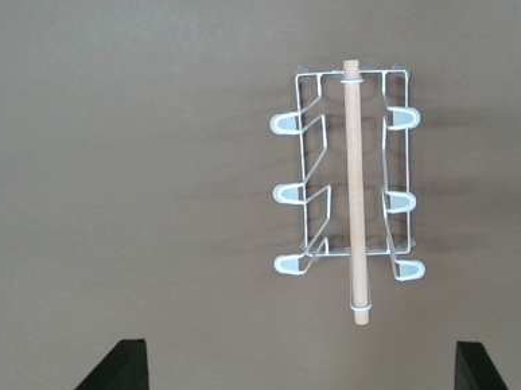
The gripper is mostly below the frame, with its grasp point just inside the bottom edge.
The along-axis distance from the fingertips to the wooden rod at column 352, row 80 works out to 11.9 in.
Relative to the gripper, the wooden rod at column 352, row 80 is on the right.
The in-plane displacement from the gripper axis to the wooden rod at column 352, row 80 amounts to 1.0 in to the right and 4.7 in up.
